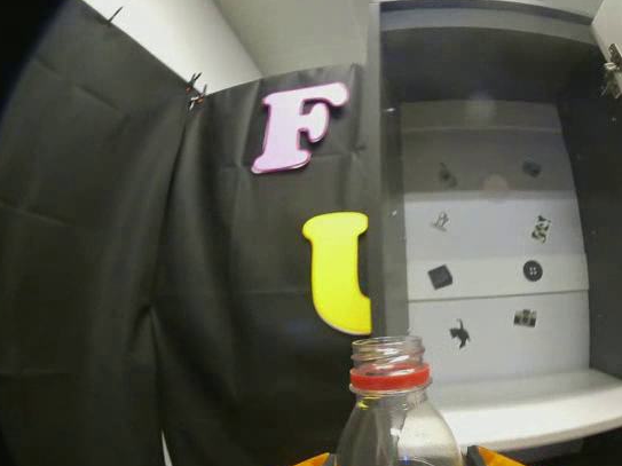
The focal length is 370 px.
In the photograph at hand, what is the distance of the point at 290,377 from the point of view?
0.80 meters

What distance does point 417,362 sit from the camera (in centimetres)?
11.5

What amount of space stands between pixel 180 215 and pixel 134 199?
17.0cm

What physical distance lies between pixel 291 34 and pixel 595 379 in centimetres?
292.5

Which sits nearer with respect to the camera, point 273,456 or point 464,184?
point 464,184

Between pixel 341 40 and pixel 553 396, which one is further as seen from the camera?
pixel 341 40

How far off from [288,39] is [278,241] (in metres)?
2.34

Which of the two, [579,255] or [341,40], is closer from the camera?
[579,255]

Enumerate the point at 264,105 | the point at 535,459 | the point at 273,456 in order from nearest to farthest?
the point at 535,459, the point at 273,456, the point at 264,105

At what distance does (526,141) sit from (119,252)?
1.06 m

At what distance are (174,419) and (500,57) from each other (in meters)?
1.22

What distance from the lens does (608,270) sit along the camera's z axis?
42.7 cm

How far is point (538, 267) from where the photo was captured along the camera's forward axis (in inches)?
21.33

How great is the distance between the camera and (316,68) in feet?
3.83

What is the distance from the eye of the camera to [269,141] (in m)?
1.06

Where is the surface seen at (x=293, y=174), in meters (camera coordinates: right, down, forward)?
(-0.051, -0.181, 0.991)

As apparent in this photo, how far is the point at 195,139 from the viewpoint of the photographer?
3.990 ft

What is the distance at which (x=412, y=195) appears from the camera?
25.37 inches

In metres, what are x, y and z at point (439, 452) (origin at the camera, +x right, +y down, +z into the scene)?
(0.039, 0.084, 0.097)

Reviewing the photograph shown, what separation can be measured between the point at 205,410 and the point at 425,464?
37.15 inches

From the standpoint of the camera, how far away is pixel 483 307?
557 millimetres

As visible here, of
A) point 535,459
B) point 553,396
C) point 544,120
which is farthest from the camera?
point 544,120

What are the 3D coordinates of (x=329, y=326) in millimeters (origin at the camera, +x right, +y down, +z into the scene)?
(37, 241, 807)
